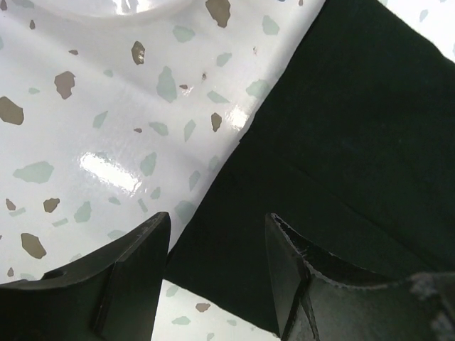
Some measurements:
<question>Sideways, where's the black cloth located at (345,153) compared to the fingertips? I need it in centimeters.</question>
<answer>Right: 9.1 centimeters</answer>
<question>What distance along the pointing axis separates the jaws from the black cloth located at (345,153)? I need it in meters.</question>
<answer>0.064 meters</answer>
